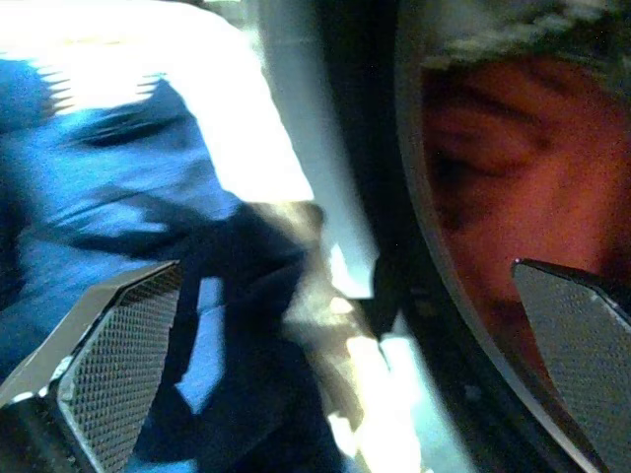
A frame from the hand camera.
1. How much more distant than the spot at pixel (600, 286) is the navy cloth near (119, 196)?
8.4 centimetres
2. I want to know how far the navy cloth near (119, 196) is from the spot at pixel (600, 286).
16.3 centimetres
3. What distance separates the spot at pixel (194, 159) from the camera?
16.6 centimetres
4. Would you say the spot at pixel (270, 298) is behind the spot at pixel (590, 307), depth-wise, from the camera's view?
yes
